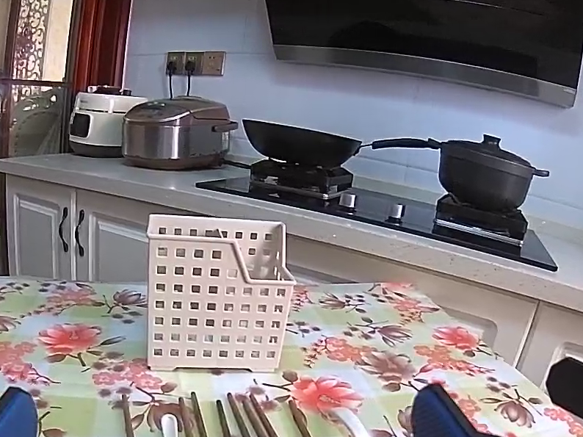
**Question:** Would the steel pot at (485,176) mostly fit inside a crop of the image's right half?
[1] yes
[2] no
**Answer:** 1

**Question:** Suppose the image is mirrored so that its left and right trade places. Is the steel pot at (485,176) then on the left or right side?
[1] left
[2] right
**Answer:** 1

